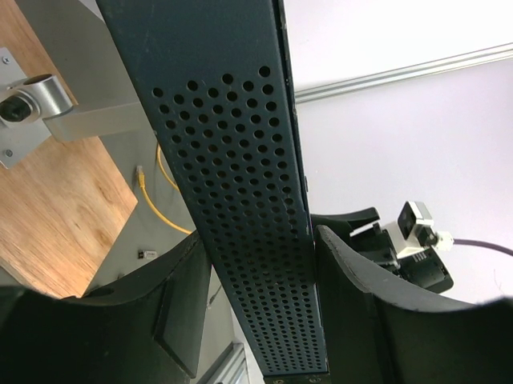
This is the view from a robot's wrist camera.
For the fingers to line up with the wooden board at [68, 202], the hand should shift twenty-four centimetres to the left.
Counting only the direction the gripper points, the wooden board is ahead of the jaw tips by sixteen centimetres.
